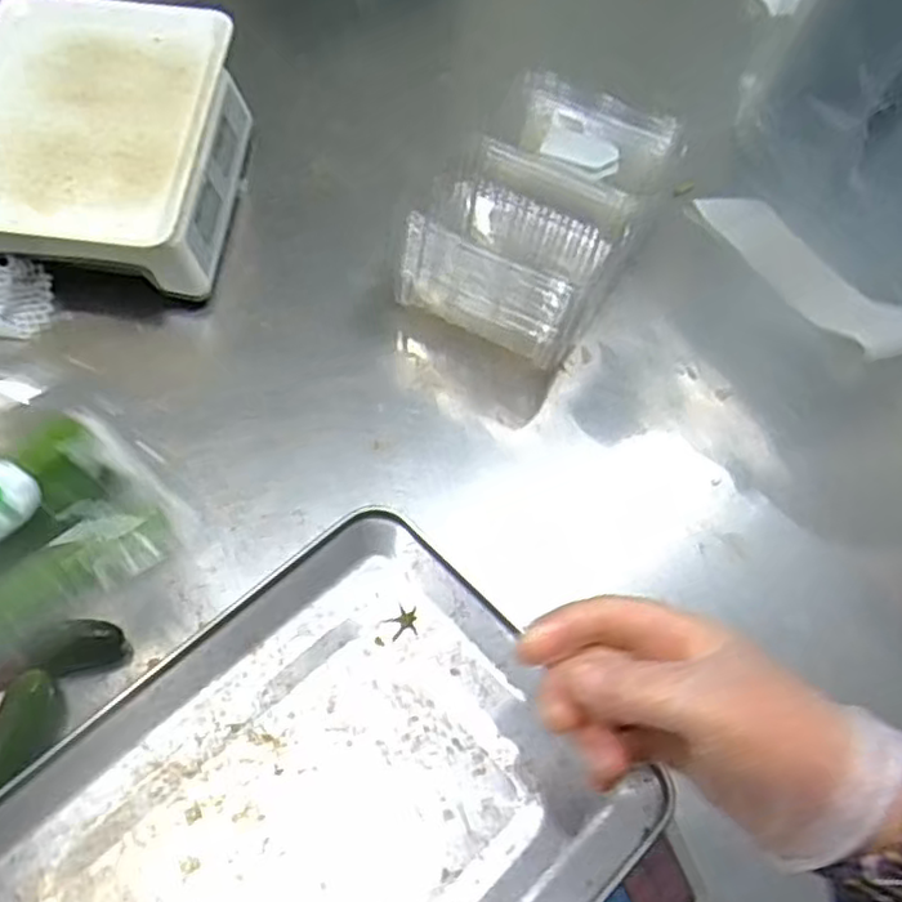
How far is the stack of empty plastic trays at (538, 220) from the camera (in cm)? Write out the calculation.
Edges: (603, 93), (461, 330)
Real size ≈ 23.7 cm
Size in pixels = √((603 − 461)² + (330 − 93)²) = 276 px
Focal length ≈ 820 px
Distance = focal length × real size ÷ size in pixels = 820 × 23.7 ÷ 276 = 70.4 cm
